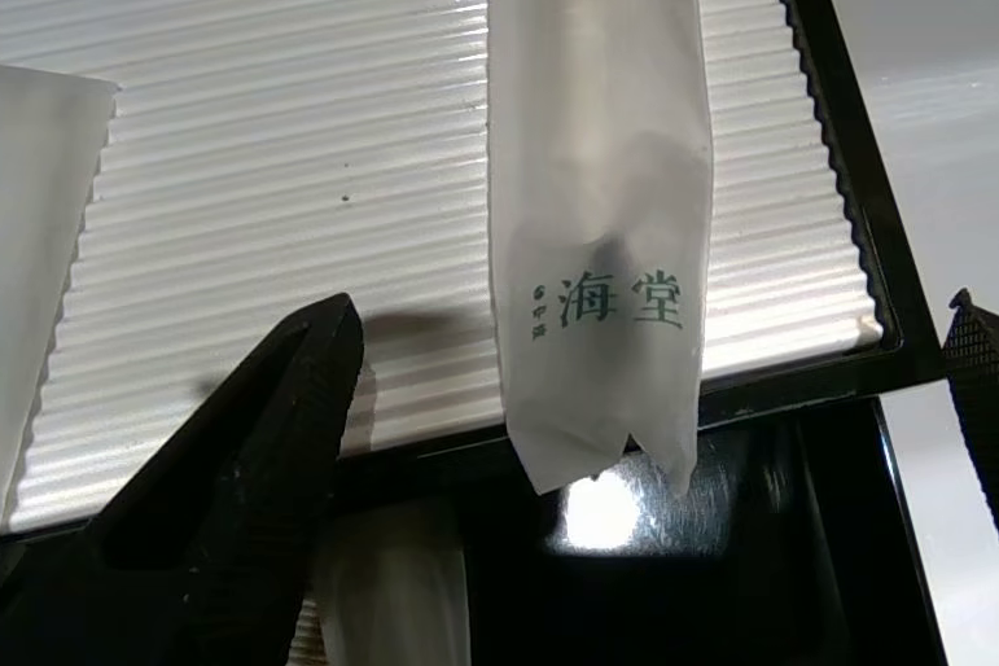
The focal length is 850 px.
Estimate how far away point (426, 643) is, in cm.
16.7
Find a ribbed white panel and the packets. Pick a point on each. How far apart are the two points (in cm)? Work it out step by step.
Ribbed white panel: pixel (272, 86), depth ≈ 15.2 cm
Packets: pixel (595, 191), depth ≈ 13.7 cm
Gap in the image plane ≈ 6.2 cm
Depth gap = 15.2 − 13.7 = 1.5 cm
Straight-line distance = √(gap in the image plane² + depth gap²) = √(6.2² + 1.5²) = 6.4 cm
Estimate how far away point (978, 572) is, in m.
0.323
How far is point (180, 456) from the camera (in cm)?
8.6
